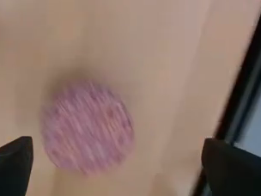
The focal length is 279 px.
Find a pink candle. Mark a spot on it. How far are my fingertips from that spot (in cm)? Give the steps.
Where the fingertips would meet: pixel (116, 149), depth ≈ 11.0 cm
Pink candle: pixel (87, 127), depth ≈ 18.3 cm
Ahead = object depth - fingertip depth = 18.3 - 11.0 = 7.3 cm
Right of the fingertips ≈ -1.3 cm
Down from the fingertips ≈ -0.1 cm
Total distance = √(ahead² + right² + down²) = √(7.3² + (-1.3)² + (-0.1)²) = 7.4 cm
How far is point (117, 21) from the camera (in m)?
0.203
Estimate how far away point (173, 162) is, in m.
0.260
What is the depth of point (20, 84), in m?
0.204
